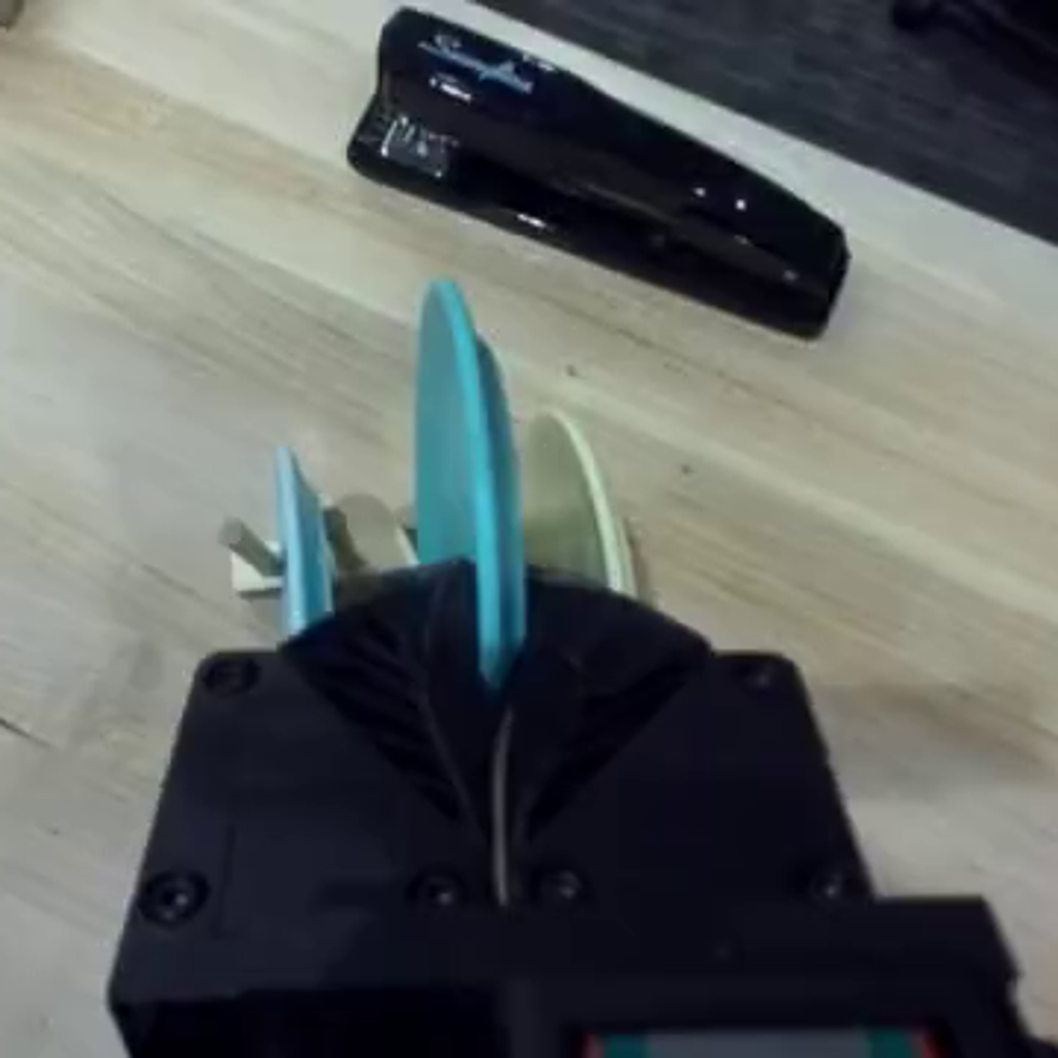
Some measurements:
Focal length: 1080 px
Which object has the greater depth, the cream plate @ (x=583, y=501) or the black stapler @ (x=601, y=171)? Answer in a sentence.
The black stapler is more distant.
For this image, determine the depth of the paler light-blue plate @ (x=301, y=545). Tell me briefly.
Estimated at 251 millimeters.
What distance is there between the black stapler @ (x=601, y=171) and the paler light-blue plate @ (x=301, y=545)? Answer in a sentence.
It's about 180 millimeters.
